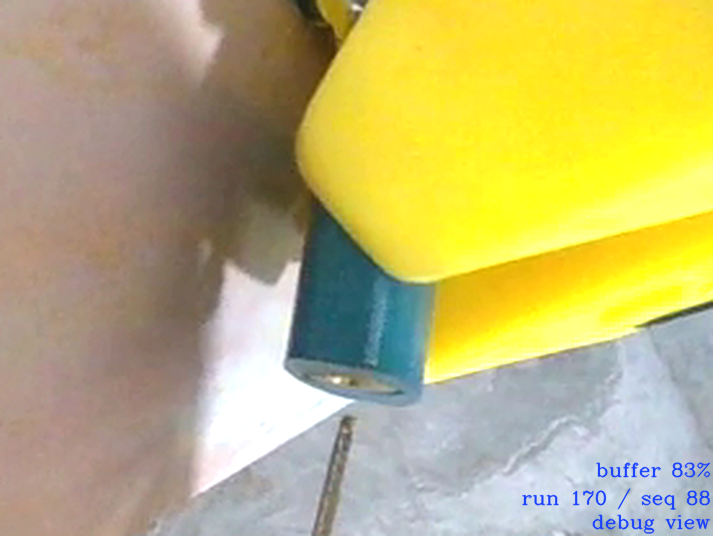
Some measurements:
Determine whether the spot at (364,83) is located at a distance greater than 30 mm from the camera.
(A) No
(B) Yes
(B)
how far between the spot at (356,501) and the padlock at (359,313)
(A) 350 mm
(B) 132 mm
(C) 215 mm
(C)
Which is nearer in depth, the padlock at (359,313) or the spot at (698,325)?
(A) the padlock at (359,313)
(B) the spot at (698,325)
(A)
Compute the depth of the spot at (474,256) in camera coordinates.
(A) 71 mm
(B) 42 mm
(A)
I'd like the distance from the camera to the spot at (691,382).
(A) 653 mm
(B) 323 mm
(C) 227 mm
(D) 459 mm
(D)
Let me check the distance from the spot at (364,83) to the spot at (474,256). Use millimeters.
14 mm
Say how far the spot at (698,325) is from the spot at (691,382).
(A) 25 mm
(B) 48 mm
(B)
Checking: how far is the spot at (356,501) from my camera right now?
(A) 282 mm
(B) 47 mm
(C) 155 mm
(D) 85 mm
(A)
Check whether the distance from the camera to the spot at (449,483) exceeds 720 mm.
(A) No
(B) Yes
(A)
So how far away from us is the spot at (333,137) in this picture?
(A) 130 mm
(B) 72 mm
(B)
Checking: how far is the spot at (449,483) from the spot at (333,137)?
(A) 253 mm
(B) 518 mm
(A)
